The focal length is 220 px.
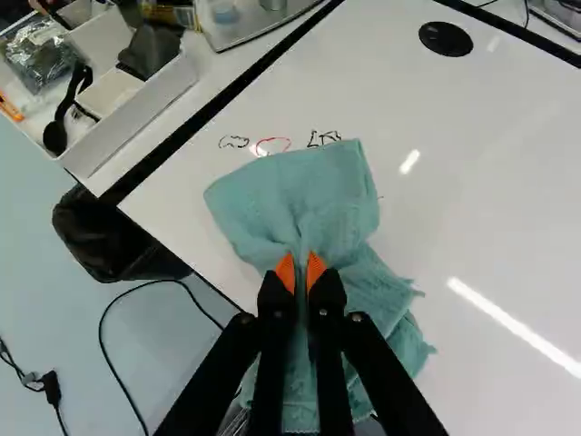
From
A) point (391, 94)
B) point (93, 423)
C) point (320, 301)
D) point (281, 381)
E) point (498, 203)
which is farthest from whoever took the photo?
point (93, 423)

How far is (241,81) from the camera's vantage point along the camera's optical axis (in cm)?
37.9

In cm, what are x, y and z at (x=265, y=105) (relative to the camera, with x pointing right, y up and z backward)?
(-4.4, 16.2, -29.2)

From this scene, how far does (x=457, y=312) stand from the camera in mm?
207

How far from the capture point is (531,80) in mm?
314

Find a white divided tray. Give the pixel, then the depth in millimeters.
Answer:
[134,129], 330 millimeters

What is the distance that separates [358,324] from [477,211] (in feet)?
0.728

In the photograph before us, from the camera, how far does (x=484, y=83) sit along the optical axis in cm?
31.1

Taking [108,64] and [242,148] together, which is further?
[108,64]

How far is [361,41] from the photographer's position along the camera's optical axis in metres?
0.340

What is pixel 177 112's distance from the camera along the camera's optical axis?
0.354 m

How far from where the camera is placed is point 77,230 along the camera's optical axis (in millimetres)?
656

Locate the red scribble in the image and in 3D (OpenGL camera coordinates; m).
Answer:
[272,146], at (-0.032, 0.099, -0.270)

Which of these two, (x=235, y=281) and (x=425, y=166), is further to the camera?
(x=425, y=166)

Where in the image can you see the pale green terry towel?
[318, 195]

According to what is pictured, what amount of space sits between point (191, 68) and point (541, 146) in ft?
1.723

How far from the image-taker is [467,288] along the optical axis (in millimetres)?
215

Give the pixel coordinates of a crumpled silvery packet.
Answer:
(41,59)

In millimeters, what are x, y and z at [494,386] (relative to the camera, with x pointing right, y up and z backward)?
(175, -144, -186)

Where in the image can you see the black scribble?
(324,139)

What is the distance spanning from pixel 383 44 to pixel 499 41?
0.202m

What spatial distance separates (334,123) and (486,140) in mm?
197
